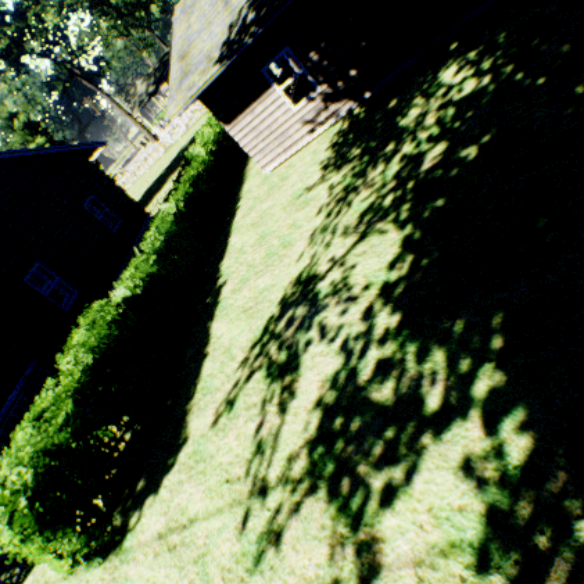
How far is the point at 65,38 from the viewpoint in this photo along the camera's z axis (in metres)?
35.5

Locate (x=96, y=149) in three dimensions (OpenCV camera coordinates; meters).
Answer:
(-8.74, -6.39, 18.80)

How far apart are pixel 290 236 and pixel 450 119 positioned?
408cm

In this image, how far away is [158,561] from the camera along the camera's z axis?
6.43 meters

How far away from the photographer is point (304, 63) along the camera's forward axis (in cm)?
1273

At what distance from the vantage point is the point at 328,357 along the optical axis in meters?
6.97

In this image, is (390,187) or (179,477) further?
(390,187)

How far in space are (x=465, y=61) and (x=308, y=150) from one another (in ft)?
16.0

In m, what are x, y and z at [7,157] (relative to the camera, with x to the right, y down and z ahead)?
(-9.41, -4.47, 13.60)

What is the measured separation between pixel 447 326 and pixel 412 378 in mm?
799

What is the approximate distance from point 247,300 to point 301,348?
2868 mm

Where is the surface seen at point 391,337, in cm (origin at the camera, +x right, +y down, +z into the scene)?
(135, 62, 636)

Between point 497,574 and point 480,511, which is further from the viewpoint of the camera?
point 480,511

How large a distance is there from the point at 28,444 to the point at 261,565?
456 cm

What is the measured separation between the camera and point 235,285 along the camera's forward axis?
11043mm

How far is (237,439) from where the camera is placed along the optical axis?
7.08 meters

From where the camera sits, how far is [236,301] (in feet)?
34.0

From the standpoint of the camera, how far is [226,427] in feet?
24.5

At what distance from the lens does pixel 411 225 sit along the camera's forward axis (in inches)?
307

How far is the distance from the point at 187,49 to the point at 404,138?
26.9ft

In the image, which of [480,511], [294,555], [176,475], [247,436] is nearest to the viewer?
[480,511]

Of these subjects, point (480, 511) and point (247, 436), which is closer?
point (480, 511)

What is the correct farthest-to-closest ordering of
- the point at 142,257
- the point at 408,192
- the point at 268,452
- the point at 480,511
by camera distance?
the point at 142,257 → the point at 408,192 → the point at 268,452 → the point at 480,511
